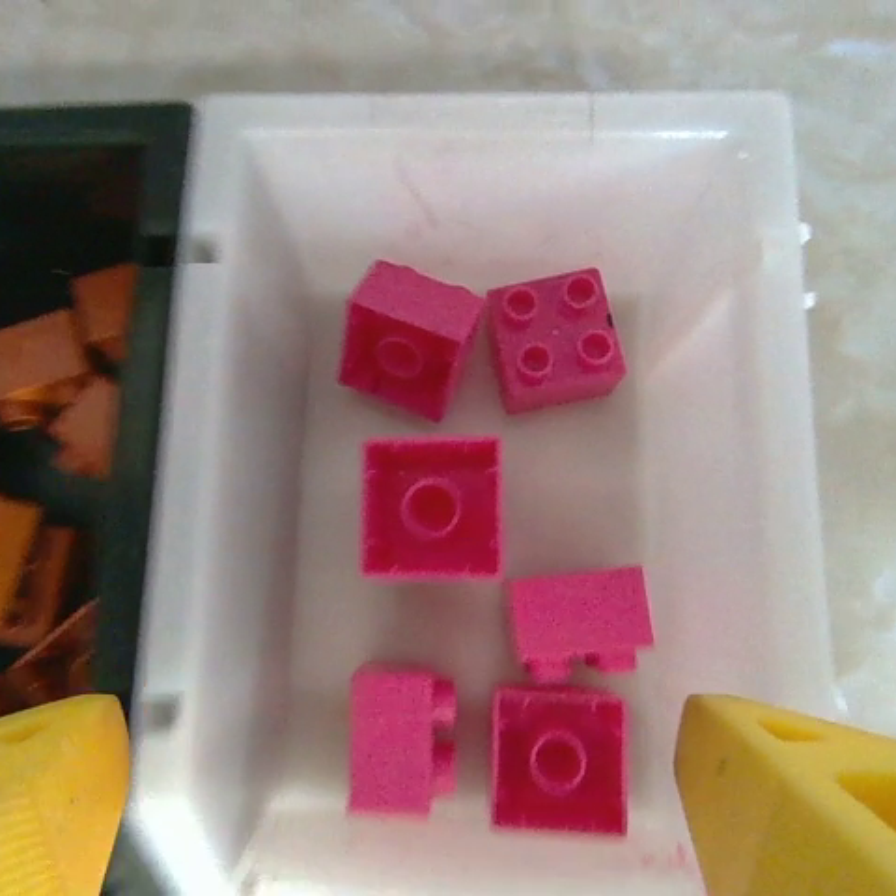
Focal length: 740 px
Operator: If a cursor that belongs on the pink lego at (411,322) sat on the orange-brown lego at (27,368) instead, which way would it be off, left or right?
Robot: left
Operator: In a copy of this image mirrored left-to-right, is the pink lego at (411,322) to the left or right of the orange-brown lego at (27,368)?
Robot: left
